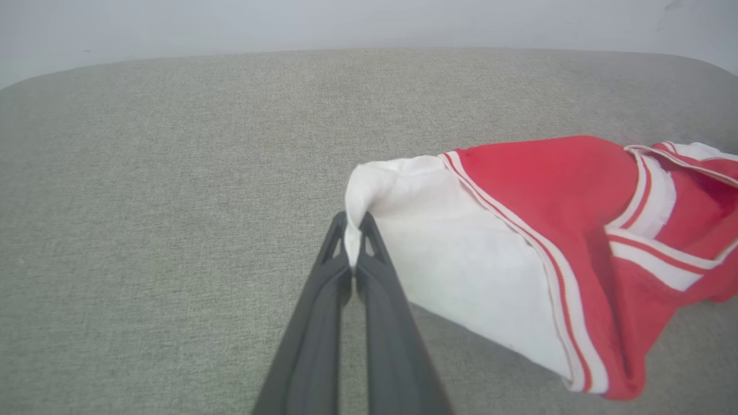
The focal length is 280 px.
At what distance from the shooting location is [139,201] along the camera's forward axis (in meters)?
0.198

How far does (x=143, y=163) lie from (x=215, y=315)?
14.3 cm

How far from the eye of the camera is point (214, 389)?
0.468ft

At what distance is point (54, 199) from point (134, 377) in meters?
0.155

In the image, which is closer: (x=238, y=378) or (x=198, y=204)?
(x=238, y=378)

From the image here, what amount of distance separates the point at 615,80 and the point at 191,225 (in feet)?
1.571

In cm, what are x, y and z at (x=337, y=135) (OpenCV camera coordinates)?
(-2.5, -5.4, 24.2)

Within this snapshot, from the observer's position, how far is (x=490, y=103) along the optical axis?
0.281m

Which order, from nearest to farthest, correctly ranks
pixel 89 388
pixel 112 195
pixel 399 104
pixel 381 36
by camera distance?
pixel 89 388
pixel 112 195
pixel 399 104
pixel 381 36

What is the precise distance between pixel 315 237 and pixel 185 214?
93 millimetres

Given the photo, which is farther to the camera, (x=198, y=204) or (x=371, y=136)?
(x=371, y=136)

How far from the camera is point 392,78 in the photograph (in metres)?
0.302

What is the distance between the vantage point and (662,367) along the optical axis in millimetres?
161

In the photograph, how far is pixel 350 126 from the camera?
250 mm

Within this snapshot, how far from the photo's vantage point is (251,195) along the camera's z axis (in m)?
0.204

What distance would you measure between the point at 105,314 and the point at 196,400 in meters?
0.076

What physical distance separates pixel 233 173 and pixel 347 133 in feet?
0.318

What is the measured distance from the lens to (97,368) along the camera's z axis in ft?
0.470

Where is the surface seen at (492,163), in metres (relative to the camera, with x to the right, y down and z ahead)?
(0.094, -0.027, 0.210)

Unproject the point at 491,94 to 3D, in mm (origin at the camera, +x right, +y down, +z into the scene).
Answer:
(131, -110, 292)

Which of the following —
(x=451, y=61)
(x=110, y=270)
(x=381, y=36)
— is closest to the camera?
(x=110, y=270)

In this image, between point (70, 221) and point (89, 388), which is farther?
point (70, 221)

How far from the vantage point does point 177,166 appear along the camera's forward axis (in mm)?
217
